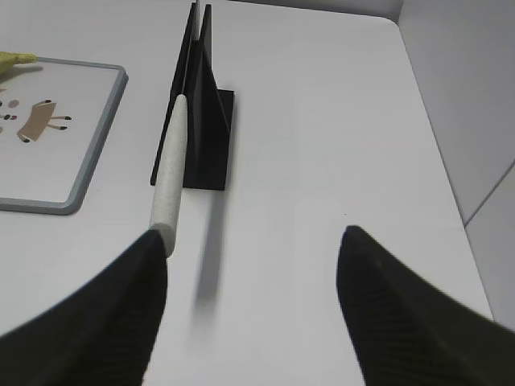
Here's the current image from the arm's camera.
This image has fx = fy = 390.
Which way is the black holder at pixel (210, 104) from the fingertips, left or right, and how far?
Around 4.1 centimeters to the left.
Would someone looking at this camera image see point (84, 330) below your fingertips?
Yes.
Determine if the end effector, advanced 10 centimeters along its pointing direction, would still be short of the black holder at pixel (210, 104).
yes
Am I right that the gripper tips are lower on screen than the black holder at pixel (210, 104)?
Yes.
